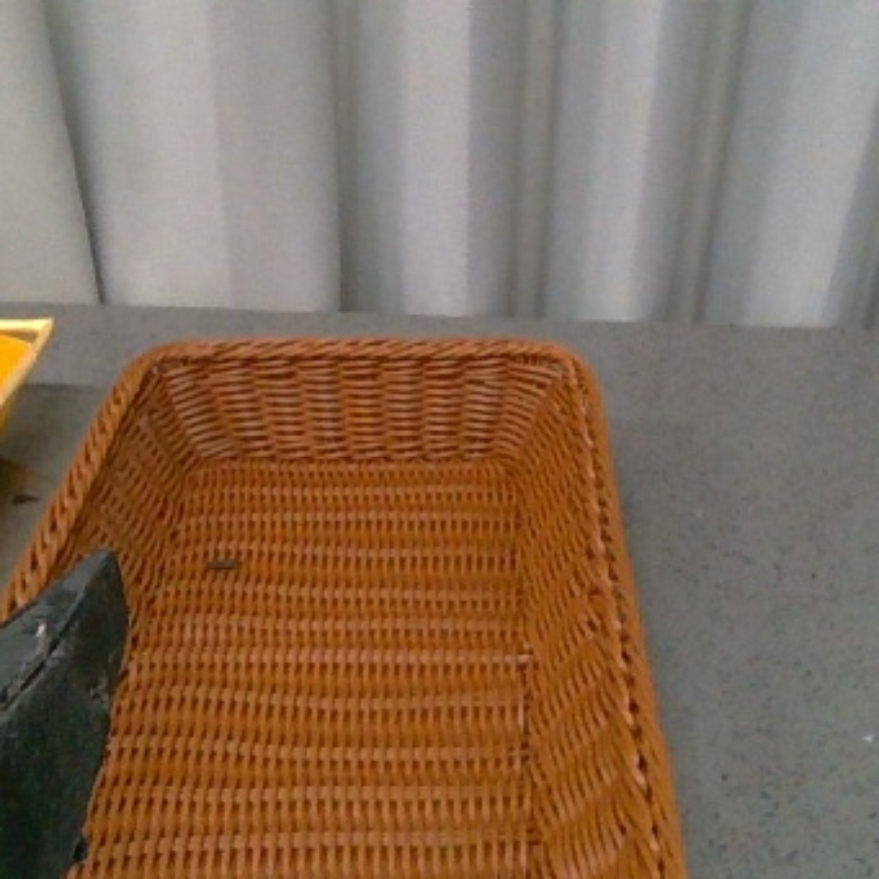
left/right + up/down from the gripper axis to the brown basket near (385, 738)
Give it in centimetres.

You'd move 3.1 centimetres left and 26.6 centimetres down.

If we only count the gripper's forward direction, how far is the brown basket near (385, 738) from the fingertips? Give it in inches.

Approximately 7.7 inches.

